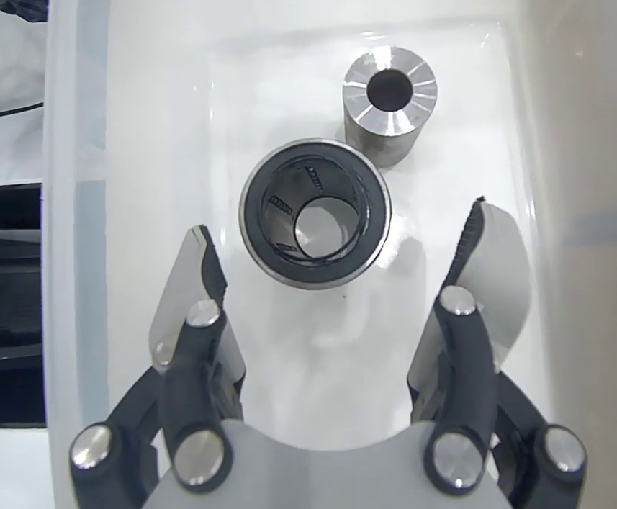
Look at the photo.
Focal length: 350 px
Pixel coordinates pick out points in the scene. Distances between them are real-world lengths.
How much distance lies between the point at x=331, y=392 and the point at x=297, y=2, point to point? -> About 198 mm.
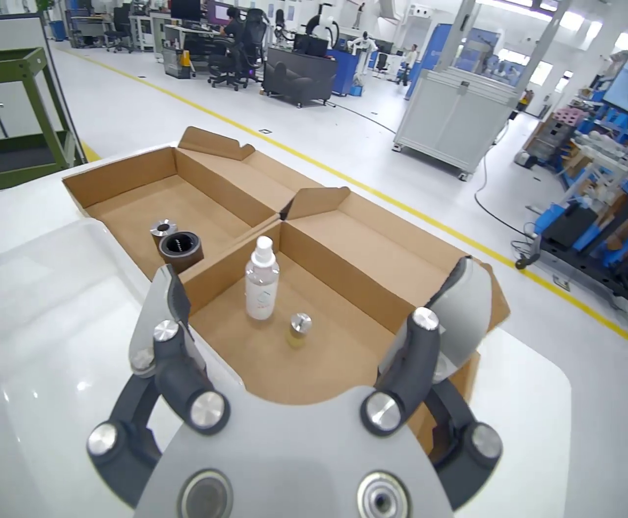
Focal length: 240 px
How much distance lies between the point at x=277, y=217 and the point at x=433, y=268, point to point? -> About 319 mm.
